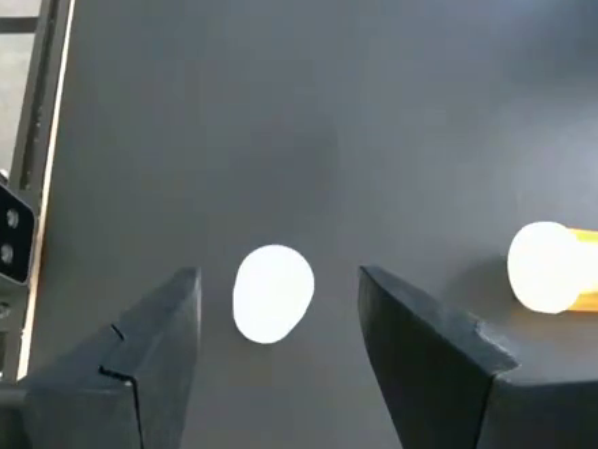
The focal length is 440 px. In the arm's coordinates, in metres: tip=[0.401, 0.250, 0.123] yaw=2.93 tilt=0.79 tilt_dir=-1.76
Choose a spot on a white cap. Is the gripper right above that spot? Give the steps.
White cap: at (547, 274)
Where the gripper would land: (274, 358)
Gap right in the picture: about 0.135 m
Gap up in the picture: about 0.036 m
Picture right, in the arm's axes = (cos(yaw), sin(yaw)) = (cos(2.93), sin(2.93)) = (-0.978, 0.210)
Picture up, in the arm's axes = (-sin(yaw), cos(yaw)) = (-0.210, -0.978)
Move = gap right * picture right + gap up * picture up = 0.135 * (-0.978, 0.210) + 0.036 * (-0.210, -0.978) = (-0.140, -0.007) m
Goal = tip + move = (0.401, 0.250) + (-0.140, -0.007) = (0.261, 0.243) m
Length of the move = sqrt((-0.140)^2 + (-0.007)^2) = 0.140 m
Lined up (within 0.02 m)? 0.140 >= 0.02, so no
